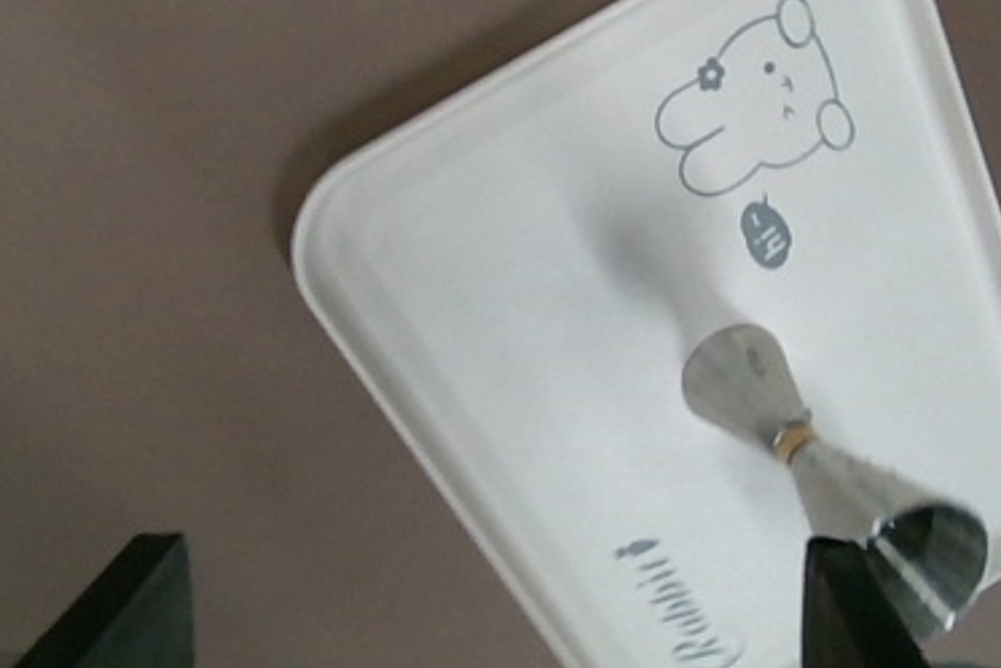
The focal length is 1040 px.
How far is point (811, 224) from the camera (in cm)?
36.8
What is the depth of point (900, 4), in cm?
34.5
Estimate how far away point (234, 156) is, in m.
0.305
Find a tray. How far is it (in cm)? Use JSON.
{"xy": [503, 280], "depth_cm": 34.1}
